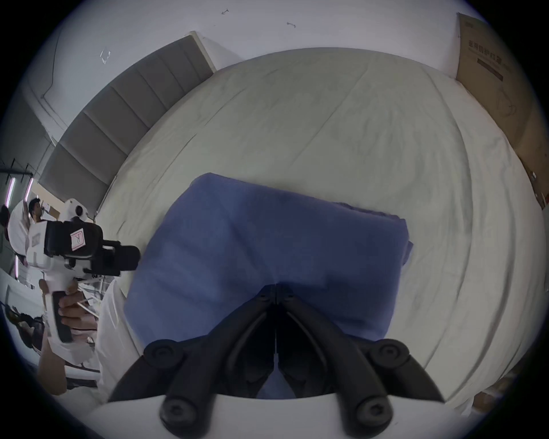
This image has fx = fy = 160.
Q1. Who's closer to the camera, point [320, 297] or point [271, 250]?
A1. Point [320, 297].

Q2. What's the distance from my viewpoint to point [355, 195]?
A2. Approx. 14.2 centimeters.

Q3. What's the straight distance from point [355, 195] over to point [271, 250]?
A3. Approx. 9.5 centimeters.

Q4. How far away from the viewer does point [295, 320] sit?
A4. Approx. 6.8 centimeters.

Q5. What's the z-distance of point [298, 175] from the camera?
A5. Approx. 16.9 centimeters.

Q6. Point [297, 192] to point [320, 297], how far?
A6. Approx. 10.0 centimeters.

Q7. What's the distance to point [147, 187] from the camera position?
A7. Approx. 26.8 centimeters.

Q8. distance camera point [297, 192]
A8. Approx. 16.0 centimeters.

